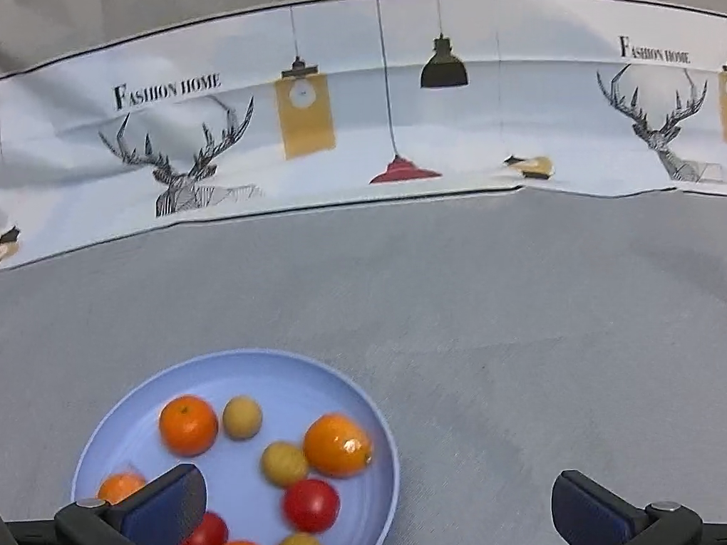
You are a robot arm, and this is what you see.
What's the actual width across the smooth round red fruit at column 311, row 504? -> Close to 32 mm.
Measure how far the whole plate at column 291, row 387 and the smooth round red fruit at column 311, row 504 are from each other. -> I get 98 mm.
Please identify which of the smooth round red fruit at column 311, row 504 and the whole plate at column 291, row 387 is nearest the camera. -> The smooth round red fruit is closest.
